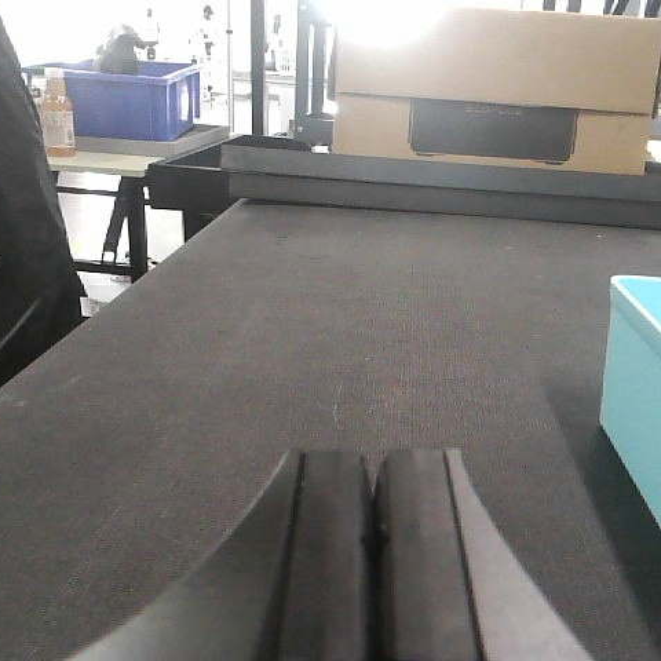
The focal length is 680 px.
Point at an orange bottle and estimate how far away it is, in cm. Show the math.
Location: (59, 113)
Edges: (52, 67), (60, 155)
Span in pixels = √((60 − 52)² + (155 − 67)²) = 88 px
Real span ≈ 17.5 cm
Depth = focal length × real span / span in pixels = 680 × 17.5 / 88 = 135.2 cm
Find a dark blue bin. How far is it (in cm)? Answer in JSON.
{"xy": [130, 99], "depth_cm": 146.2}
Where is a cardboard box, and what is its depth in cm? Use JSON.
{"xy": [499, 91], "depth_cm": 94.5}
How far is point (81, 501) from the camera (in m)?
0.350
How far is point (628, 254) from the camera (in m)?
0.837
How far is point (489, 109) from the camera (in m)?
0.955
